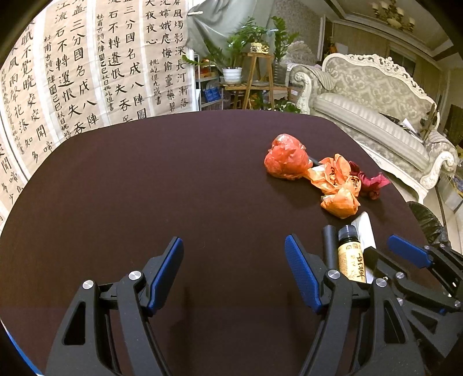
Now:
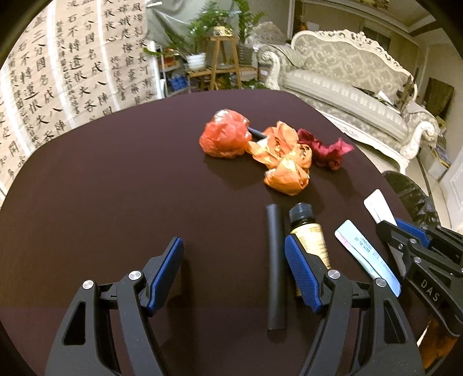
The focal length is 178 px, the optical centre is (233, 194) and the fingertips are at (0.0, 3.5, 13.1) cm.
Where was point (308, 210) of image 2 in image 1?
[353, 231]
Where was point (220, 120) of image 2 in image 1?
[288, 145]
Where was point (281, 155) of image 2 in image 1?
[336, 183]
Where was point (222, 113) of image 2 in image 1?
[284, 138]
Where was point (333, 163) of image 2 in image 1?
[373, 194]
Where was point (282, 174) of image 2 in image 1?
[340, 200]
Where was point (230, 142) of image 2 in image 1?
[296, 166]
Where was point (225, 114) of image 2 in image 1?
[287, 139]
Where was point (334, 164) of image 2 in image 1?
[373, 194]
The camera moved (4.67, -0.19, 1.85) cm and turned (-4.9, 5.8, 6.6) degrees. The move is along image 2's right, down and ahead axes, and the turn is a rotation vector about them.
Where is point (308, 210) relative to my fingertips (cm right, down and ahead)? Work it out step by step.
In image 1: (353, 231)
Lens distortion: too large to triangulate
Estimated depth ~ 12.8 cm
Right of the camera ~ 5.8 cm
Down from the camera ~ 1.2 cm
From the fingertips = (right, down, depth) - fingertips = (5.8, 1.2, 12.8) - (0.0, 3.5, 13.1) = (5.8, -2.3, -0.3) cm
Between the fingers? no
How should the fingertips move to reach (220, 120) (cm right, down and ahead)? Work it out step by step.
In image 1: (288, 145)
Lens distortion: too large to triangulate
Estimated depth ~ 16.0 cm
Right of the camera ~ -1.3 cm
Down from the camera ~ -7.1 cm
From the fingertips = (right, down, depth) - fingertips = (-1.3, -7.1, 16.0) - (0.0, 3.5, 13.1) = (-1.3, -10.6, 2.9) cm
Between the fingers? no
